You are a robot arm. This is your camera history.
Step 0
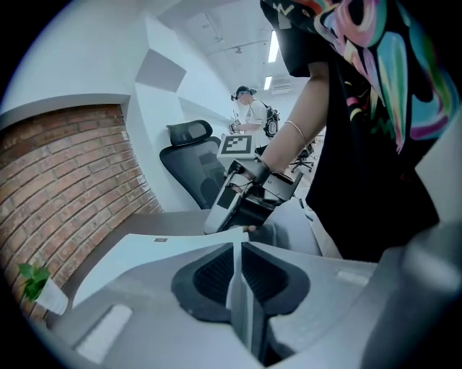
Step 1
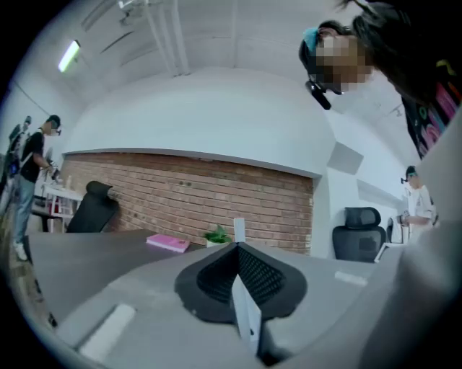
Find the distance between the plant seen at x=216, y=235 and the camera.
Roughly 58 centimetres from the viewpoint.
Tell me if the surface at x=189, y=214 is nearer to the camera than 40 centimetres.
no
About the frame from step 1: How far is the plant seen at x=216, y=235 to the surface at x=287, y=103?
My estimate is 146 centimetres.
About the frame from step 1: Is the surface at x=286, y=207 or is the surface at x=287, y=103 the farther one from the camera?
The surface at x=287, y=103 is farther.
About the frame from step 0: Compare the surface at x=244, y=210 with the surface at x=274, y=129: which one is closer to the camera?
The surface at x=244, y=210 is the nearer one.
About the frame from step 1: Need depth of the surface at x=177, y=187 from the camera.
Around 84 centimetres.
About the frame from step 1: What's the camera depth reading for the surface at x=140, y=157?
I'd estimate 90 centimetres.
